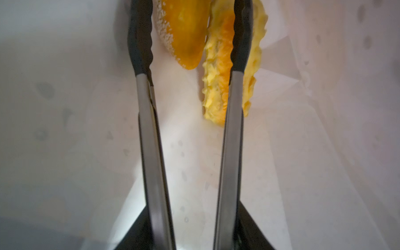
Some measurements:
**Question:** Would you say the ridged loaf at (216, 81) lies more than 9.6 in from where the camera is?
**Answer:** No.

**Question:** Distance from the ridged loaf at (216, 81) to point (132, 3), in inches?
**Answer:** 4.2 in.

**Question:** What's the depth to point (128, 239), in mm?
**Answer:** 63 mm.

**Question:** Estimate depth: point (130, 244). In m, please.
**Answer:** 0.061 m.

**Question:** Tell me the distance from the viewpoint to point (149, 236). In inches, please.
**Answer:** 2.8 in.

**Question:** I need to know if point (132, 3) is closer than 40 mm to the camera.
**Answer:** No.

